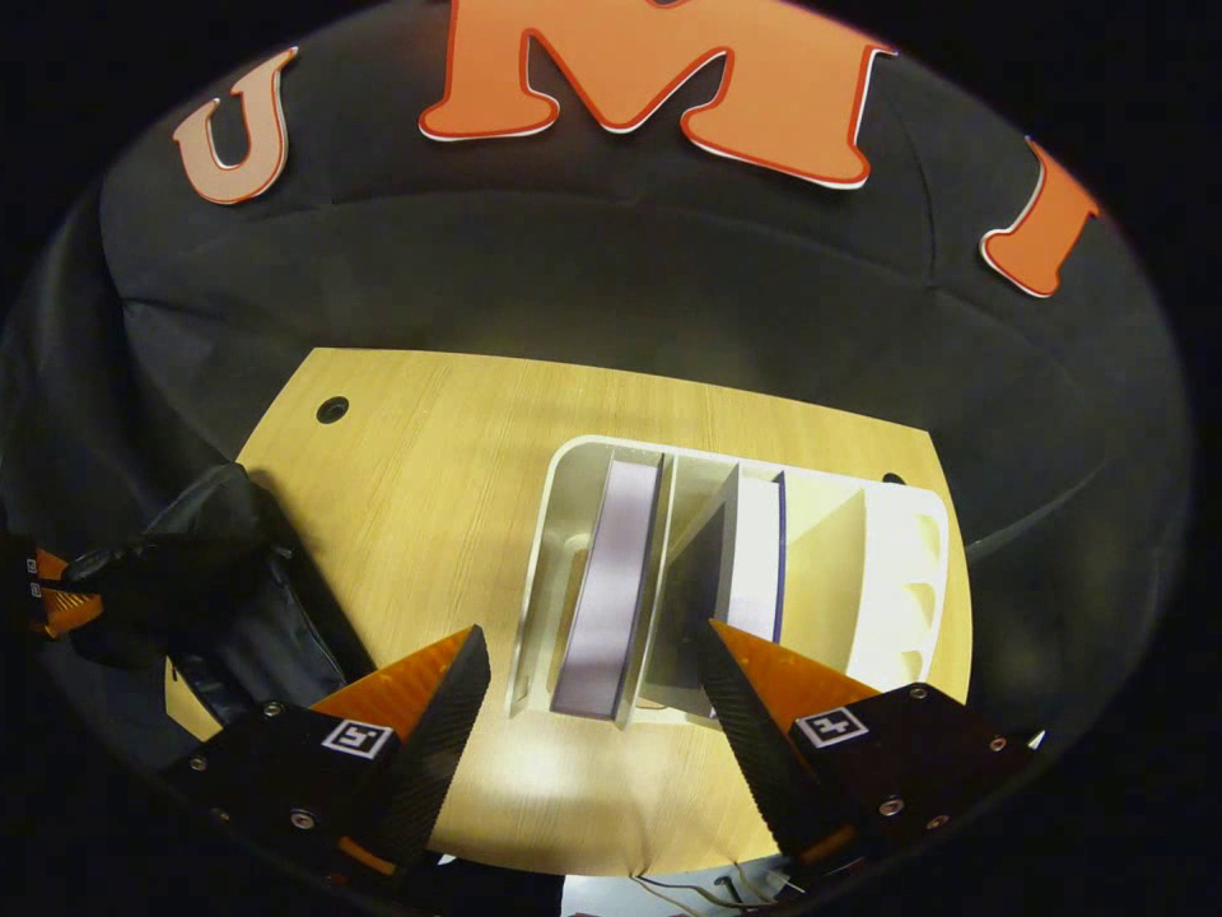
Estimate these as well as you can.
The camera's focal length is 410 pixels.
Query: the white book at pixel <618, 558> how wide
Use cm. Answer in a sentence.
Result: The real width of the white book at pixel <618, 558> is roughly 2.9 centimeters.
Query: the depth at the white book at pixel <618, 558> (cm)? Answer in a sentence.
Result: From where the picture was taken, the white book at pixel <618, 558> is about 18.9 centimeters away.
